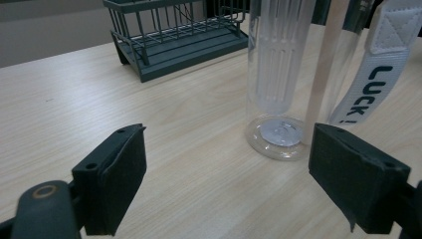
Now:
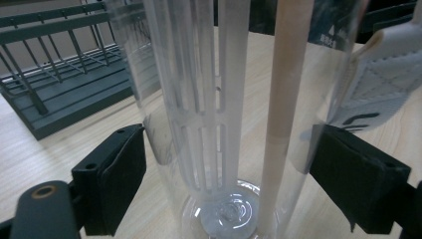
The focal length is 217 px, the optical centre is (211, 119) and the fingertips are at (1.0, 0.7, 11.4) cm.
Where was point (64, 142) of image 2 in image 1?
[160, 85]
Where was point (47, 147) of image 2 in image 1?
[148, 87]
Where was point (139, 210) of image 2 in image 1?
[219, 124]
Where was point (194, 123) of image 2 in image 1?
[277, 46]
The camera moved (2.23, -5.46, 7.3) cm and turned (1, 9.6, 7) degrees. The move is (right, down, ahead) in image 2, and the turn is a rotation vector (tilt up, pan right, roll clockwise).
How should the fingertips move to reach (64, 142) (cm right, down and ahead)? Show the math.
Same point in image 1: (160, 85)
Lens distortion: small
With the camera's turn undone = (160, 85) rotated by (-1, -9.6, -7) degrees = (116, 96)
Shift in x = 116 − 64 = 52 px
Pixels from centre = 116 − 211 = -95 px
Depth = (focal length × move right − pixels from centre × move ahead) ÷ shift = (217 × 2.23 − (-95) × 7.3) ÷ 52 = (483.91 − (-693.5)) ÷ 52 = 1177.41 ÷ 52 = 22.6 cm
Right of the camera ≈ -15.5 cm
Down from the camera ≈ 2.5 cm
From the fingertips = (right, down, depth) − fingertips = (-15.5, 2.5, 22.6) − (1.0, 0.7, 11.4) = (-16.5, 1.8, 11.2) cm
Between the fingers? no
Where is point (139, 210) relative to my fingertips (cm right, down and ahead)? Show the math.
Same point in image 1: (219, 124)
Lens distortion: small
With the camera's turn undone = (219, 124) rotated by (-1, -9.6, -7) degrees = (183, 129)
Shift in y = 129 − 210 = -81 px
Pixels from centre = 129 − 119 = 10 px
Depth = (focal length × move down − pixels from centre × move ahead) ÷ shift = (217 × (-5.46) − 10 × 7.3) ÷ (-81) = (-1184.82 − 73) ÷ (-81) = -1257.82 ÷ (-81) = 15.5 cm
Right of the camera = (x − centre x) × depth ÷ focal length = (139 − 211) × 15.5 ÷ 217 = -5.1 cm
Down from the camera = (y − centre y) × depth ÷ focal length = (210 − 119) × 15.5 ÷ 217 = 6.5 cm
From the fingertips = (right, down, depth) − fingertips = (-5.1, 6.5, 15.5) − (1.0, 0.7, 11.4) = (-6.1, 5.8, 4.1) cm
Between the fingers? no
